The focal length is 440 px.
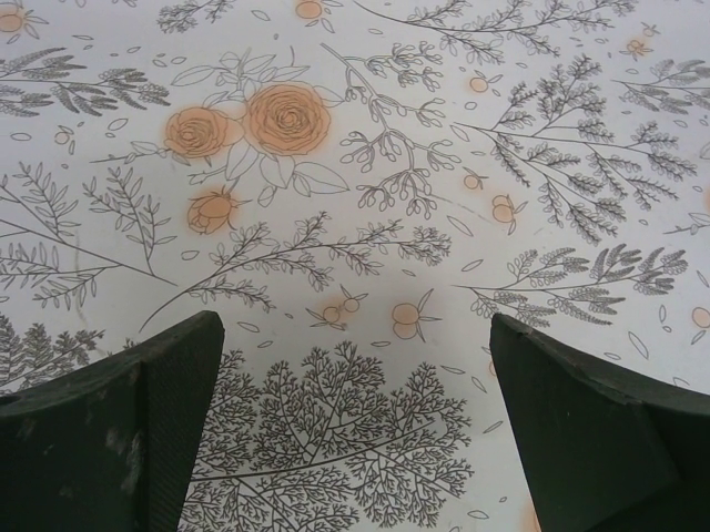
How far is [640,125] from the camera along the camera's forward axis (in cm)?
21.9

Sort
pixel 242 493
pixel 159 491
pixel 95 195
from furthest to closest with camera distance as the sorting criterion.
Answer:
pixel 95 195, pixel 242 493, pixel 159 491

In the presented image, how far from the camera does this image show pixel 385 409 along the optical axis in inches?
6.65

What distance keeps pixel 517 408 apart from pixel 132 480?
100 mm

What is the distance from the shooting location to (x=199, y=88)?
0.201 metres

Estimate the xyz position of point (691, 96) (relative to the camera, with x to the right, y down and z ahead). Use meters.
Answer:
(0.180, -0.090, 0.227)

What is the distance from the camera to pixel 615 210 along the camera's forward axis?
20.3cm

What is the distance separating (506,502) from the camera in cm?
16.3

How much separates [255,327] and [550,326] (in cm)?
12.4

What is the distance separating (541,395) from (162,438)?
0.094 metres

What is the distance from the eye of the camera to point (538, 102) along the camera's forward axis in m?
0.217

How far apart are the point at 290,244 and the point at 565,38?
7.33 inches

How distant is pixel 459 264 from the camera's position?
18.9 centimetres

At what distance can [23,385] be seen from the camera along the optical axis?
15.9 centimetres

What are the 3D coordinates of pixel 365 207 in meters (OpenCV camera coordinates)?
(0.007, -0.026, 0.192)

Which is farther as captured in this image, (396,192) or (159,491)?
(396,192)

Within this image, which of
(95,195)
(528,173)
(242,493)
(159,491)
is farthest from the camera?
(528,173)

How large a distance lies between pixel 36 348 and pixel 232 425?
0.081 metres

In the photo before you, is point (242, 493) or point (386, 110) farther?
point (386, 110)

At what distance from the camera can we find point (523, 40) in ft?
0.745

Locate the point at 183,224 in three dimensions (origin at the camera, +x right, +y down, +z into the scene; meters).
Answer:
(-0.070, -0.018, 0.182)

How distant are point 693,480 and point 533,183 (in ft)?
0.533

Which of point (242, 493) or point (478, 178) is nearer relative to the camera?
point (242, 493)
